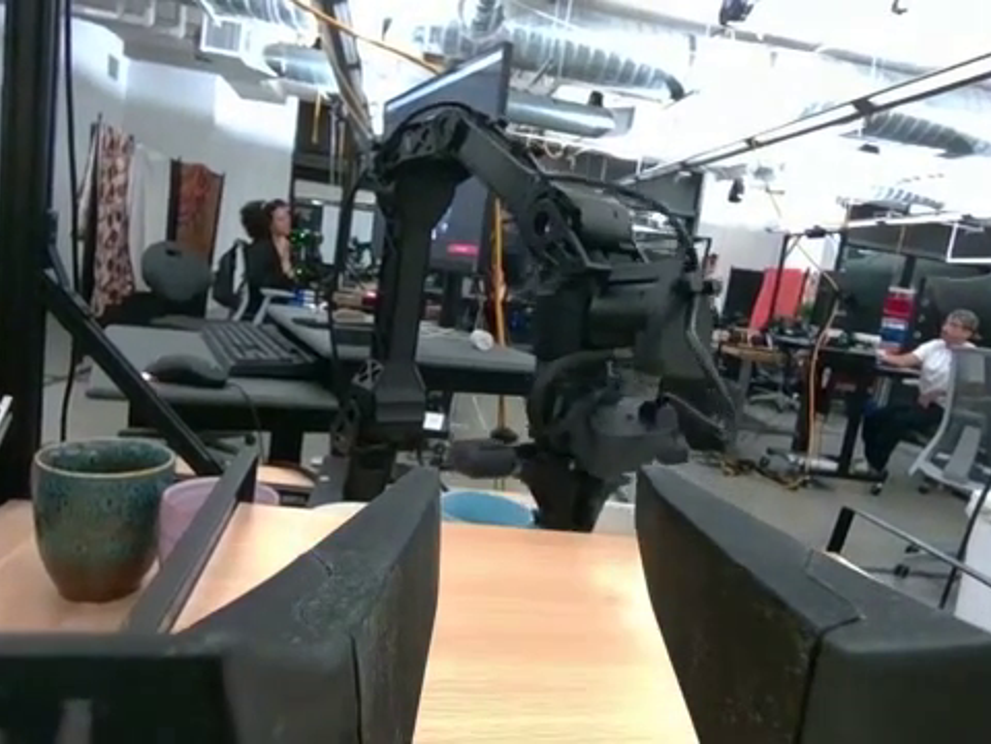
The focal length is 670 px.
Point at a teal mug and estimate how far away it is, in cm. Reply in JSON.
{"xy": [104, 478], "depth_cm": 48.9}
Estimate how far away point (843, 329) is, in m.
4.453
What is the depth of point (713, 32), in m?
3.914
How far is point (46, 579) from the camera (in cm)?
53.2
